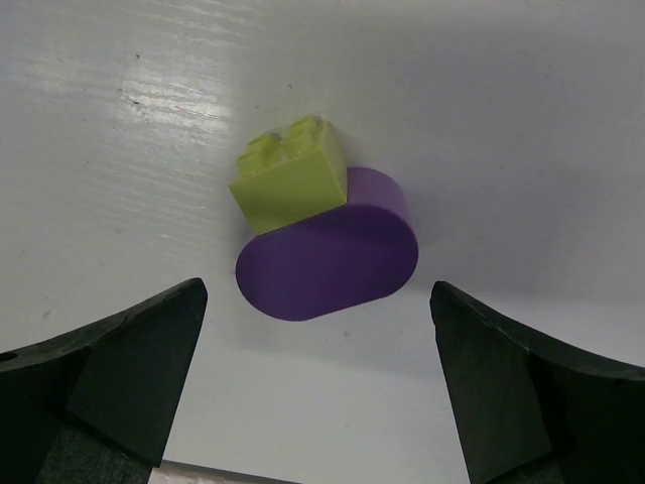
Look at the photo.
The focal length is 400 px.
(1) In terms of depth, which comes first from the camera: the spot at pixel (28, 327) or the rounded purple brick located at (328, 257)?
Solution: the rounded purple brick located at (328, 257)
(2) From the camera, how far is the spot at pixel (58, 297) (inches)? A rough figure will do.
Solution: roughly 7 inches
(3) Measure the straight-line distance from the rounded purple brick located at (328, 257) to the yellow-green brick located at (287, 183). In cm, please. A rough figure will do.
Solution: roughly 3 centimetres
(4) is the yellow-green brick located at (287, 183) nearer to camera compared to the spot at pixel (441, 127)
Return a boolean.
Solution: true
